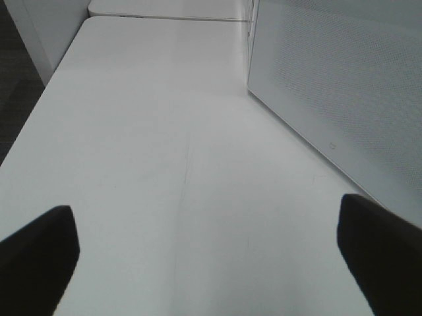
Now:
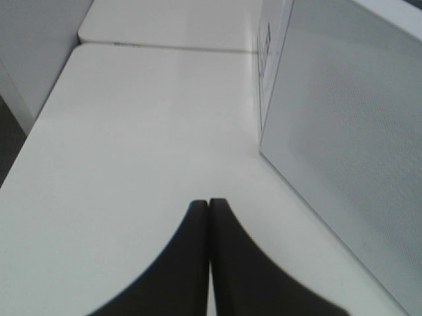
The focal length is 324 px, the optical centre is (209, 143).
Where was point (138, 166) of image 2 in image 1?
[144, 104]
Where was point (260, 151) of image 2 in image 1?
[248, 90]
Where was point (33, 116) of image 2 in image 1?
[52, 68]
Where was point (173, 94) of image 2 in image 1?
[172, 52]
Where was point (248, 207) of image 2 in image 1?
[238, 131]
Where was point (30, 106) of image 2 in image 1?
[50, 59]
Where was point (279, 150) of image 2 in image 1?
[262, 83]
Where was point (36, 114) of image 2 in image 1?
[54, 68]
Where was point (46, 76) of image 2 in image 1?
[62, 39]
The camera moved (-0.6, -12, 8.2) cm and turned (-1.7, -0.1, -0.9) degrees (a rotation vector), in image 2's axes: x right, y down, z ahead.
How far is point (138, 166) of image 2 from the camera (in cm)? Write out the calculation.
Same point in image 1: (144, 104)
Lens distortion: small
Without the rotation = (144, 104) rotated by (1.7, 0.1, 0.9) degrees = (145, 93)
Parallax in y = 93 - 166 = -73 px
Pixels from centre = 93 - 143 = -50 px
Depth = (focal length * move down - pixels from centre * move ahead) / parallax = (324 * (-12) - (-50) * 8.2) / (-73) = (-3888 - (-410)) / (-73) = -3478 / (-73) = 47.6 cm
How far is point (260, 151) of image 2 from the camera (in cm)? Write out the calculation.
Same point in image 1: (248, 90)
Lens distortion: small
Without the rotation = (248, 90) rotated by (1.7, 0.1, 0.9) degrees = (250, 81)
Parallax in y = 81 - 151 = -70 px
Pixels from centre = 81 - 143 = -62 px
Depth = (focal length * move down - pixels from centre * move ahead) / parallax = (324 * (-12) - (-62) * 8.2) / (-70) = (-3888 - (-508.4)) / (-70) = -3379.6 / (-70) = 48.3 cm
